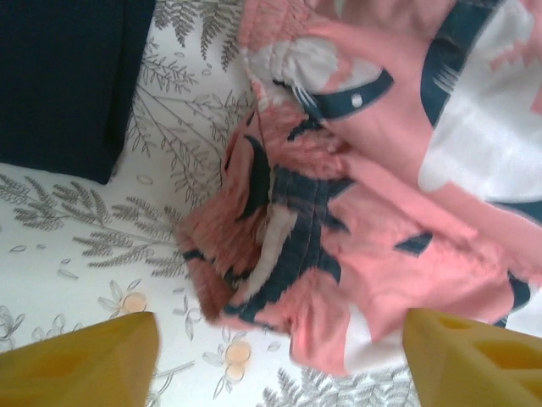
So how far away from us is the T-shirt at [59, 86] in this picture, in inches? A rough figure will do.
6 inches
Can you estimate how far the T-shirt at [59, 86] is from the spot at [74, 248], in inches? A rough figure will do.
3 inches
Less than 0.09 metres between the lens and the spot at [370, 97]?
No
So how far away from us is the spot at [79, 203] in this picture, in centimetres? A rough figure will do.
16 centimetres
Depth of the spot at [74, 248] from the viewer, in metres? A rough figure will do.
0.15 metres
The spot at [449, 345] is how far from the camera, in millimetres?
69 millimetres
